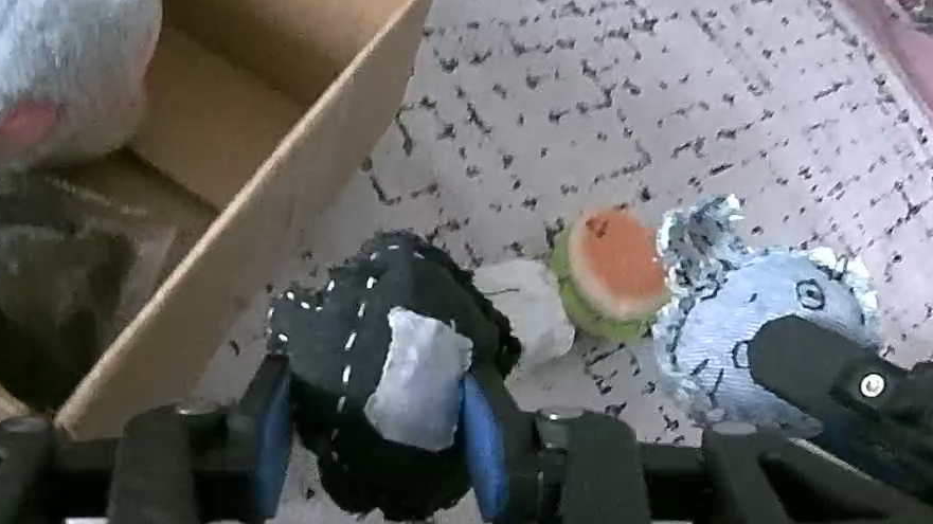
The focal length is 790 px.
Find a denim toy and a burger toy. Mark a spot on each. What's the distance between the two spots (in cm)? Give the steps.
Denim toy: at (721, 319), depth ≈ 18.2 cm
Burger toy: at (608, 272), depth ≈ 29.6 cm
Offset across the image ≈ 0.3 cm
Depth offset = 29.6 - 18.2 = 11.4 cm
Straight-line distance = sqrt(offset across the image^2 + depth offset^2) = sqrt(0.3^2 + 11.4^2) = 11.4 cm
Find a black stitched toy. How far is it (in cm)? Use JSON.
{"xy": [391, 318], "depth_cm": 13.3}
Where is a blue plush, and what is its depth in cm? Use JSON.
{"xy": [40, 54], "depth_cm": 21.8}
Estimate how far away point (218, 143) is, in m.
0.306
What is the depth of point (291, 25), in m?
0.304
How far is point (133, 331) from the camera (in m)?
0.165
